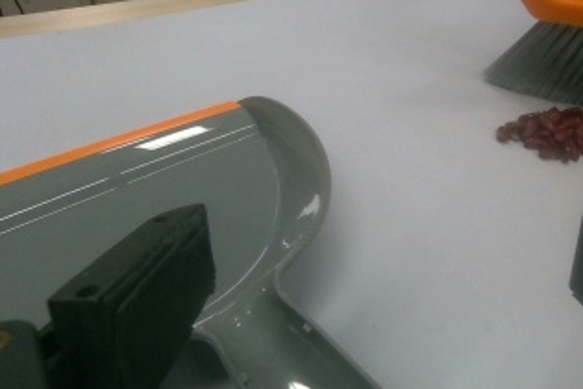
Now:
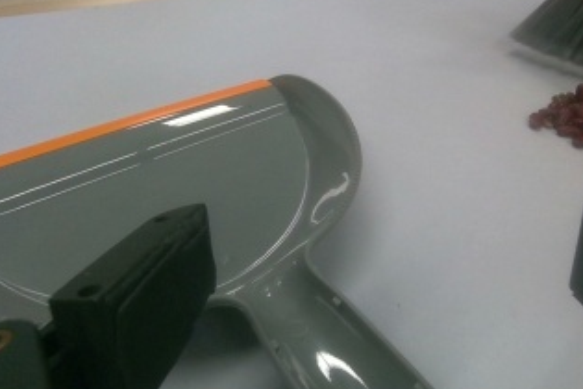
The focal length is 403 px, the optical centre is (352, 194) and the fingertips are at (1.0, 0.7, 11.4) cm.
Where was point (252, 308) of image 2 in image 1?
[220, 341]
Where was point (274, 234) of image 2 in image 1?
[246, 260]
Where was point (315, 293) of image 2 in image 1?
[285, 321]
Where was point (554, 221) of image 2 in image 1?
[525, 232]
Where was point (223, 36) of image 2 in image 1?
[193, 58]
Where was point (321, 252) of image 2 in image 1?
[290, 278]
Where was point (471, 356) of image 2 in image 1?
[448, 375]
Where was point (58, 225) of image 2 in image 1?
[24, 256]
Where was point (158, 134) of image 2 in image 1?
[131, 158]
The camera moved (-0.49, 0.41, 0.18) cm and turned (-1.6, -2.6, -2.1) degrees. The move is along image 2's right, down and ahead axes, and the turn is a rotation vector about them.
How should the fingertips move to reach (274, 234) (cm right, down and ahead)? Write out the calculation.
In image 1: (246, 260)
Lens distortion: small
Corrected for the turn = (246, 260) rotated by (1.6, 2.6, 2.1) degrees = (264, 244)
Disparity in x = 264 - 274 = -10 px
Pixels from centre = 264 - 352 = -88 px
Depth = (focal length · move right - pixels from centre · move ahead) / disparity = (403 · (-0.49) - (-88) · 0.18) / (-10) = (-197.47 - (-15.84)) / (-10) = -181.63 / (-10) = 18.2 cm
Right of the camera = (x - centre x) · depth / focal length = (274 - 352) · 18.2 / 403 = -3.5 cm
Down from the camera = (y - centre y) · depth / focal length = (234 - 194) · 18.2 / 403 = 1.8 cm
From the fingertips = (right, down, depth) - fingertips = (-3.5, 1.8, 18.2) - (1.0, 0.7, 11.4) = (-4.5, 1.1, 6.8) cm
Would the fingertips close on that exact spot? no
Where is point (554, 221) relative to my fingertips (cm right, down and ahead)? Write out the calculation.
In image 1: (525, 232)
Lens distortion: small
Corrected for the turn = (525, 232) rotated by (1.6, 2.6, 2.1) degrees = (545, 228)
Disparity in x = 545 - 554 = -9 px, too small to triangulate
Depth by eye ≈ 20.8 cm
Right of the camera = (x - centre x) · depth / focal length = (554 - 352) · 20.8 / 403 = 10.4 cm
Down from the camera = (y - centre y) · depth / focal length = (221 - 194) · 20.8 / 403 = 1.4 cm
From the fingertips = (right, down, depth) - fingertips = (10.4, 1.4, 20.8) - (1.0, 0.7, 11.4) = (9.4, 0.7, 9.4) cm
Would the fingertips close on that exact spot? no
